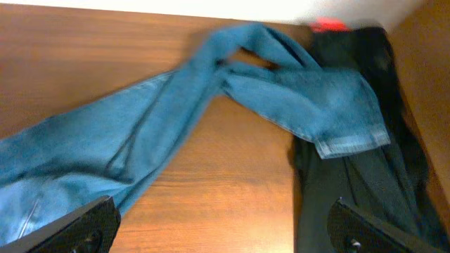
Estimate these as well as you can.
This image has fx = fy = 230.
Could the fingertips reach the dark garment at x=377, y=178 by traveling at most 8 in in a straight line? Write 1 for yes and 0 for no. 0
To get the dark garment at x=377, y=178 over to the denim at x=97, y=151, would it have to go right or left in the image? left
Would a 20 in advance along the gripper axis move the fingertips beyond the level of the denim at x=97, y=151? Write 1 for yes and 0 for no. 1
